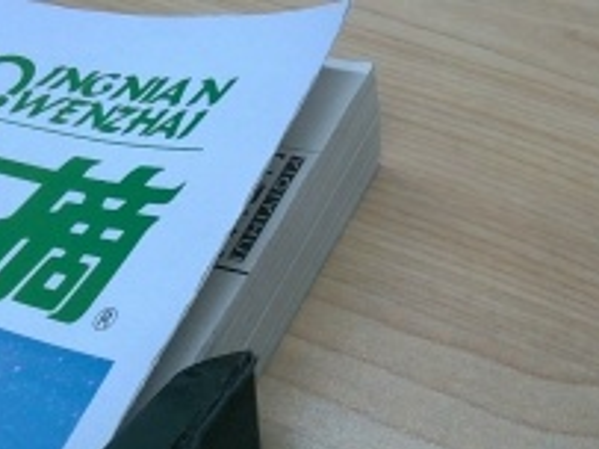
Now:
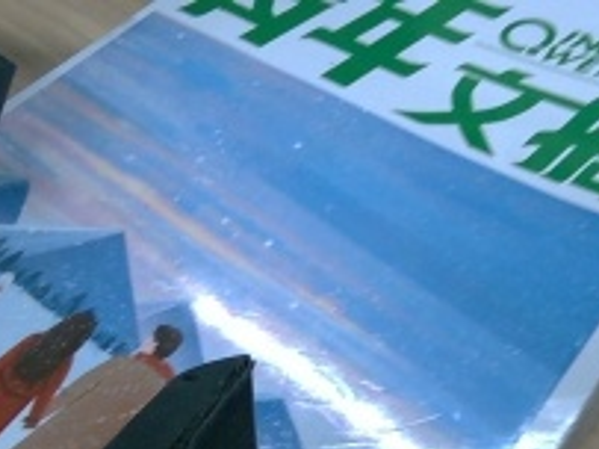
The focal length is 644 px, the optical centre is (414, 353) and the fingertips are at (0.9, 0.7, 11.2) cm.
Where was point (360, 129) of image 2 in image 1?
out of view
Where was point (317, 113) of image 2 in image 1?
out of view
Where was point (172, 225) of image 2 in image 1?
out of view
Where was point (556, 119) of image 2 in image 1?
[11, 200]
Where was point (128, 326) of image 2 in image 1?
out of view
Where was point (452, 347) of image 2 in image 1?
out of view
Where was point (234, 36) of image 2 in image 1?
out of view
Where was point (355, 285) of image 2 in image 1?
out of view
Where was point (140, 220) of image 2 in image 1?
out of view
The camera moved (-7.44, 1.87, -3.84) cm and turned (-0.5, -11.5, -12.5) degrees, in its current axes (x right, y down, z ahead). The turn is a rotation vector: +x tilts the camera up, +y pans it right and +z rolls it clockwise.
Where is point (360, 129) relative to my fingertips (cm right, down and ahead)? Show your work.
Same point in image 1: out of view, so can't triangulate
Depth ≈ 16.5 cm
Right of the camera = (x - centre x) · depth / focal length = (360 - 414) · 16.5 / 644 = -1.4 cm
Down from the camera = (y - centre y) · depth / focal length = (129 - 353) · 16.5 / 644 = -5.7 cm
From the fingertips = (right, down, depth) - fingertips = (-1.4, -5.7, 16.5) - (0.9, 0.7, 11.2) = (-2.3, -6.4, 5.3) cm
Between the fingers? no
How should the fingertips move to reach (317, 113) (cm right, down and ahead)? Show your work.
Same point in image 1: out of view, so can't triangulate
Depth ≈ 17.0 cm
Right of the camera = (x - centre x) · depth / focal length = (317 - 414) · 17.0 / 644 = -2.6 cm
Down from the camera = (y - centre y) · depth / focal length = (113 - 353) · 17.0 / 644 = -6.3 cm
From the fingertips = (right, down, depth) - fingertips = (-2.6, -6.3, 17.0) - (0.9, 0.7, 11.2) = (-3.5, -7.0, 5.8) cm
Between the fingers? no
